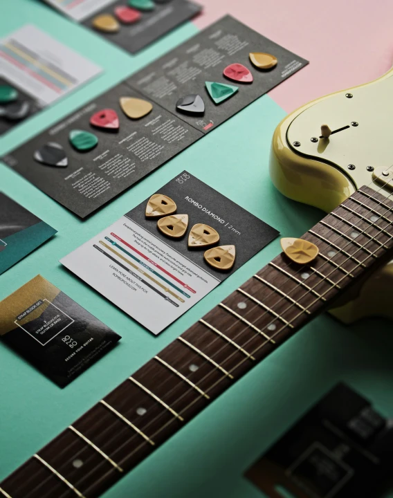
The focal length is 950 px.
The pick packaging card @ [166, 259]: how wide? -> 99 millimetres
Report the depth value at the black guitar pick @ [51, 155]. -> 891 millimetres
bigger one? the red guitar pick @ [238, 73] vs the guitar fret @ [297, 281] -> the guitar fret
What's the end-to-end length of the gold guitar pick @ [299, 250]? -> 29 millimetres
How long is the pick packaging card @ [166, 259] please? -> 152 millimetres
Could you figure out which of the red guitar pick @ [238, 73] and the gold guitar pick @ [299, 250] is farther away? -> the red guitar pick
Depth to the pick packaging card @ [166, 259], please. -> 805 millimetres
